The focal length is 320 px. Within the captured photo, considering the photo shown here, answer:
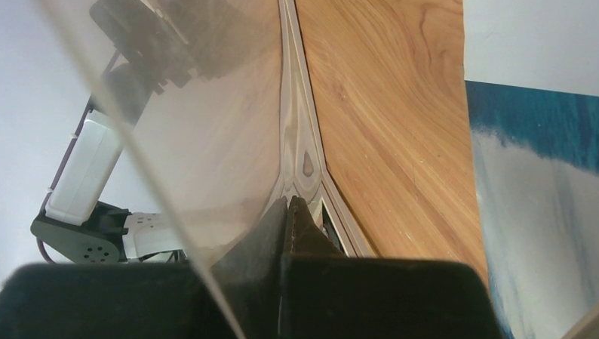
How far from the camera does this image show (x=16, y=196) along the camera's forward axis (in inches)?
28.73

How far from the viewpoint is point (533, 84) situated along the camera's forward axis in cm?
8.6

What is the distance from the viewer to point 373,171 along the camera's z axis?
0.259 meters

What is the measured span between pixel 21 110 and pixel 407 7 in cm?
75.9

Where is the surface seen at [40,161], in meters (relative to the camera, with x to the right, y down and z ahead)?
(-0.565, -0.016, 0.694)

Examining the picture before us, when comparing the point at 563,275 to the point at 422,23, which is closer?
the point at 563,275

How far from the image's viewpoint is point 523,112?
9.2 cm

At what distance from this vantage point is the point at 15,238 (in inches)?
31.51

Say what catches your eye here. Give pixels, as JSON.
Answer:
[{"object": "pane", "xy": [223, 136]}]

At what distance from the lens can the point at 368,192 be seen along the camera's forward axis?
0.297 m

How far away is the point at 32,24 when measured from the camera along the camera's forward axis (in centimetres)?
53.6

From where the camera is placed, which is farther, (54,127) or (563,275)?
(54,127)

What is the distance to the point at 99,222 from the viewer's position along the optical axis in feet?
1.660

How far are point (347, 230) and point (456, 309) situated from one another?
14.02 inches

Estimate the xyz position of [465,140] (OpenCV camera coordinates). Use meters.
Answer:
(0.068, -0.012, 0.133)

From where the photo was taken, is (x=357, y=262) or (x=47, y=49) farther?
(x=47, y=49)

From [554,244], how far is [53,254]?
0.617 m

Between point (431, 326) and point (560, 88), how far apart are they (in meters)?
0.078
